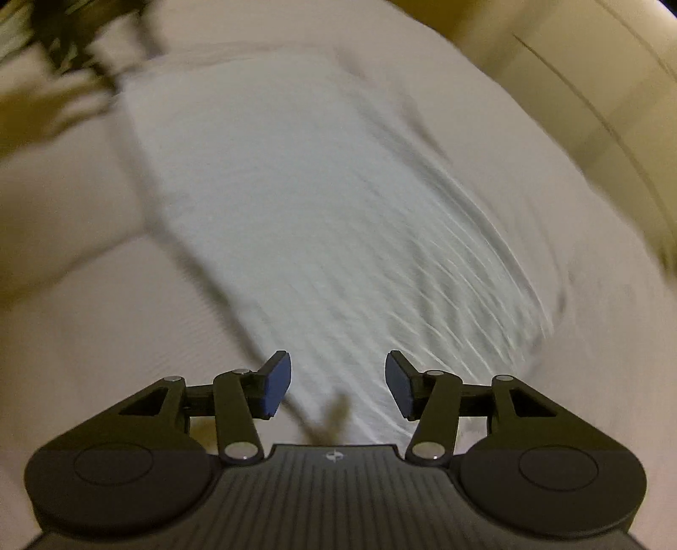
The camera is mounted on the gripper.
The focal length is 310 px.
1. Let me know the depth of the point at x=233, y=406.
The camera is 3 inches from the point at x=233, y=406.
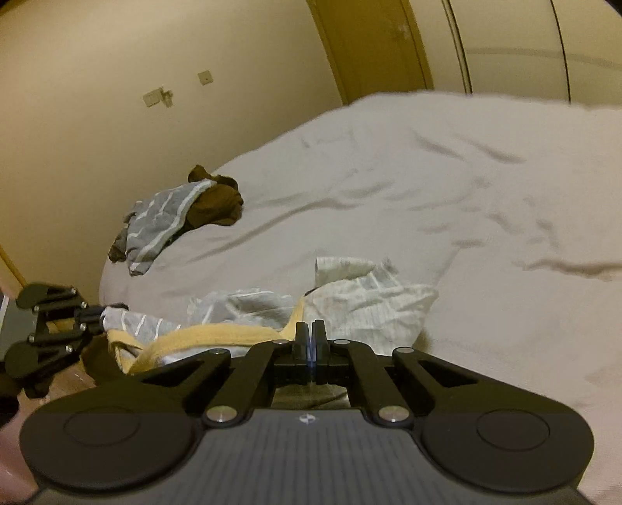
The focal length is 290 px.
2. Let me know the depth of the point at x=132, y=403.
The camera is 2 inches from the point at x=132, y=403.
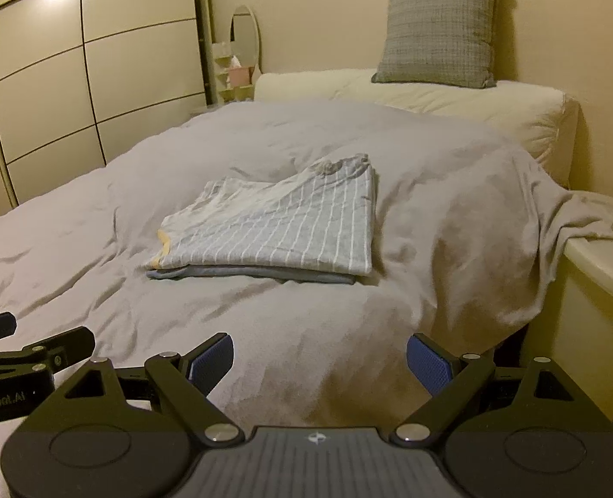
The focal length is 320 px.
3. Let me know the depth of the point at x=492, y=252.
The camera is 17 inches from the point at x=492, y=252.
